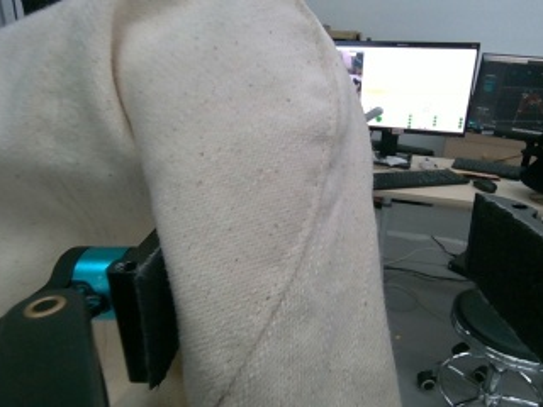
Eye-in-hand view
Q1. Find the real distance, not the image one, between pixel column 531, row 390 and pixel column 467, row 146.
A1. 3.4 feet

Q2. What's the camera's distance to pixel column 421, row 114?
A2. 4.9 feet

Q3. Based on this photo, what's the distance between pixel column 428, row 61 and pixel column 421, row 114?
A3. 0.7 feet

Q4. From the camera's point of view, is pixel column 531, row 390 more than 2 feet away?
A4. yep

Q5. Which is nearer in depth, pixel column 362, row 36 or pixel column 428, row 61?
A5. pixel column 428, row 61

Q6. Does pixel column 419, row 105 sit beyond the 8.6 feet mark from the camera?
A6. nope

Q7. Compute the depth of pixel column 421, row 34 in camera coordinates.
A7. 7.4 feet

